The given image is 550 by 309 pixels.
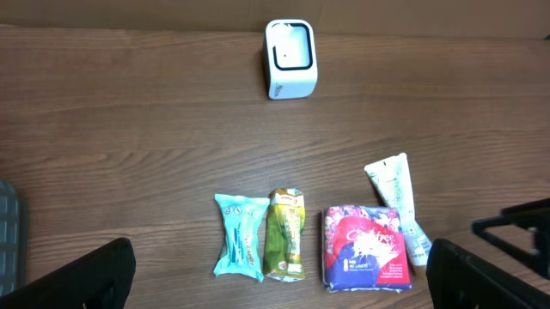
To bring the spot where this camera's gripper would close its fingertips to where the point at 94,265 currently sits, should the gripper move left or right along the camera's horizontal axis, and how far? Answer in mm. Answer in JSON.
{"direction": "left", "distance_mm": 49}

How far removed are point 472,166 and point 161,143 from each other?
2.026 ft

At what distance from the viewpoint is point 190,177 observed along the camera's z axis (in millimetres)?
469

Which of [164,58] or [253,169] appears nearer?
[253,169]

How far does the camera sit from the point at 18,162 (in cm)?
42.8

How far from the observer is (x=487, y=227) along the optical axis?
0.31 meters

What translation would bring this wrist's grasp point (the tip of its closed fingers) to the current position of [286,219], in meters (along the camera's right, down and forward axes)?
(0.016, 0.063, 0.331)

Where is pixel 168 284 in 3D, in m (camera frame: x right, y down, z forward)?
(-0.161, 0.192, 0.412)

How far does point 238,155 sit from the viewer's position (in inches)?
19.52

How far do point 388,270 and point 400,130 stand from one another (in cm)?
29.1

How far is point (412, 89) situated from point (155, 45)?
0.55 m

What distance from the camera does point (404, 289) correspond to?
428mm

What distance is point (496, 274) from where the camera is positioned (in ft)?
0.21

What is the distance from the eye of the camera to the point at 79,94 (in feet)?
1.57

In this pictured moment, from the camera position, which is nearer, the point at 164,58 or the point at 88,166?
the point at 88,166

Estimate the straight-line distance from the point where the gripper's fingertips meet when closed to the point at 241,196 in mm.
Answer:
363

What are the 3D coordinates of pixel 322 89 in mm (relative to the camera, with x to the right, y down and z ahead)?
(95, -136, 573)

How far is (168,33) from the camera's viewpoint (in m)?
0.55

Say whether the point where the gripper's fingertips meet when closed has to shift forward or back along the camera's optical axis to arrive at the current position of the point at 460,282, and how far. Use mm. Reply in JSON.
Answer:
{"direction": "back", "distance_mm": 22}

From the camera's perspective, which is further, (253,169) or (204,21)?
(204,21)

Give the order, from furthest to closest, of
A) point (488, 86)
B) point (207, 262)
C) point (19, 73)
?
1. point (488, 86)
2. point (19, 73)
3. point (207, 262)

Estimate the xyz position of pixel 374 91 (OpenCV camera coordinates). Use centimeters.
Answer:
(20.9, -13.8, 59.6)

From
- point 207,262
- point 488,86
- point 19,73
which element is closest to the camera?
point 207,262

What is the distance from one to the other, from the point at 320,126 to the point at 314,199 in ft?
0.47

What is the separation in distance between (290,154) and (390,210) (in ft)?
0.64

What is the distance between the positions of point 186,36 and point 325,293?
540 mm

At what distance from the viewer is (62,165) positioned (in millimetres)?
438
